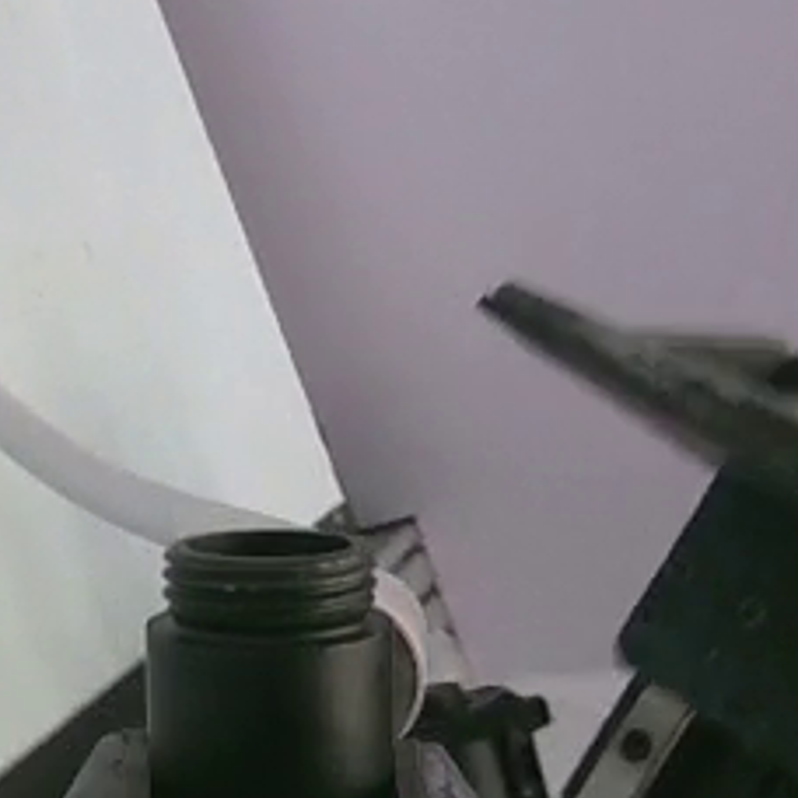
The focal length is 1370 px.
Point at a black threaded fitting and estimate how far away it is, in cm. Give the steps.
Pixel: (232, 579)
Endpoints: (166, 584), (372, 584)
Size in pixels = 372 - 166 = 206 px
Actual size: about 2.0 cm
Distance from the camera = focal length * actual size / size in pixels = 1370 * 2.0 / 206 = 13.3 cm
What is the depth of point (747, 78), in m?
0.720
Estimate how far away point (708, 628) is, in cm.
23.8
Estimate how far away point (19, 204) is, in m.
0.592
